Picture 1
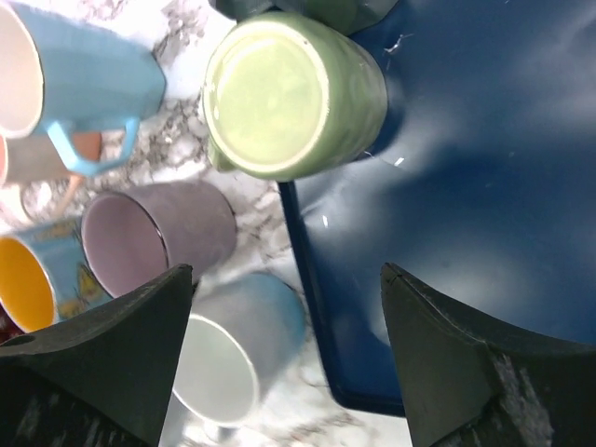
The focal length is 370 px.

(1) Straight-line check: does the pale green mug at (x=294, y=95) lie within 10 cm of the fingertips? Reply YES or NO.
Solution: YES
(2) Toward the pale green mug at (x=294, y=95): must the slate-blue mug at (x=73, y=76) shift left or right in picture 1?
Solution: Right
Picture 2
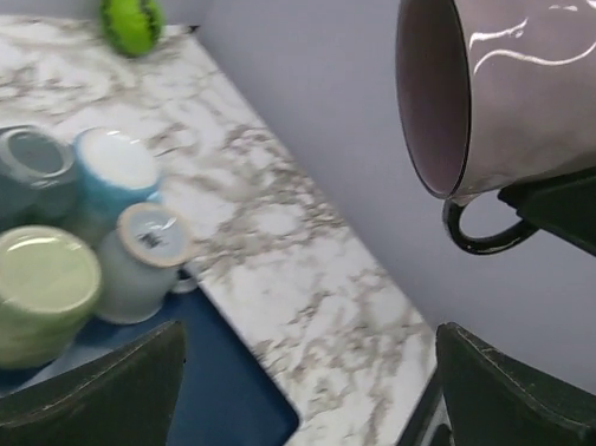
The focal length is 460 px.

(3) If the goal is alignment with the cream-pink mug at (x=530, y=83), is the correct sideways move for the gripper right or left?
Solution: Right
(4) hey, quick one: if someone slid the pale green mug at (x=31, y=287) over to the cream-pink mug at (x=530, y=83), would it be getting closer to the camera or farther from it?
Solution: Closer
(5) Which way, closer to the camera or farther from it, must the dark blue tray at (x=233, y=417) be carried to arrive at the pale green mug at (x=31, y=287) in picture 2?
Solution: Closer
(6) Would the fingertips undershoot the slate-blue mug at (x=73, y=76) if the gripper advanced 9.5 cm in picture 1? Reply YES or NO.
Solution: YES
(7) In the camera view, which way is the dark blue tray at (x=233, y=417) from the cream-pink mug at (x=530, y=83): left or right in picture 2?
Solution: Left
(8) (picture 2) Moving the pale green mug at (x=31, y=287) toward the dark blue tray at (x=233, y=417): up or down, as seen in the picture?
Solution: Down
